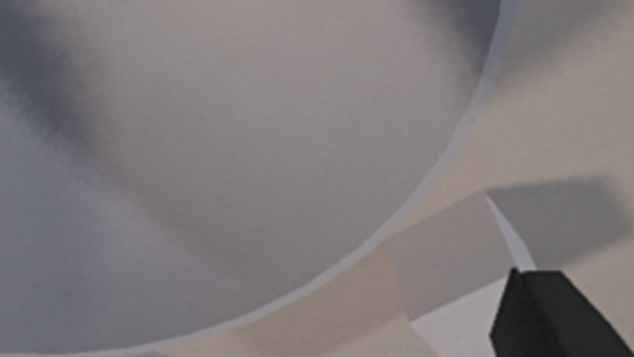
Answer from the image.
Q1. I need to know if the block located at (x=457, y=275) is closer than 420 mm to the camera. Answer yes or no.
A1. Yes

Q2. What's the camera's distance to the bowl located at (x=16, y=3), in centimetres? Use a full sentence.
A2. The estimated depth of the bowl located at (x=16, y=3) from the camera is 21 cm.

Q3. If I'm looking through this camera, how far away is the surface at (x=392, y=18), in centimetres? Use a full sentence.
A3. Relative to the camera, the surface at (x=392, y=18) sits at a depth of 18 cm.

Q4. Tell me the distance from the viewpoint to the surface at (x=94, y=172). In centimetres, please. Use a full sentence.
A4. The surface at (x=94, y=172) sits 22 cm from the camera.

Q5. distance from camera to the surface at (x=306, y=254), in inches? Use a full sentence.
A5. The estimated depth of the surface at (x=306, y=254) from the camera is 7 in.

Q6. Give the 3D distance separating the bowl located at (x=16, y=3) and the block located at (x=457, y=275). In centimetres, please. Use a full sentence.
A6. In the real scene, the bowl located at (x=16, y=3) and the block located at (x=457, y=275) are separated by 15 cm, point to point.

